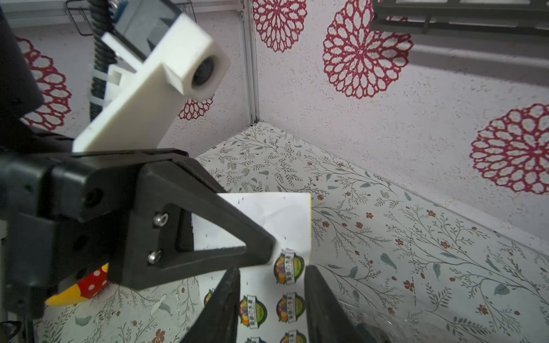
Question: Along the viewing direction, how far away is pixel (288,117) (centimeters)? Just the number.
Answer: 72.3

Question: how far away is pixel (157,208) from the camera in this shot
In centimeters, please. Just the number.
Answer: 10.0

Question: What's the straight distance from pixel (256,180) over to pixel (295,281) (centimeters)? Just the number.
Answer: 43.1

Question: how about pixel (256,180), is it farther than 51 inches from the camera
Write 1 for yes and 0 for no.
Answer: 0

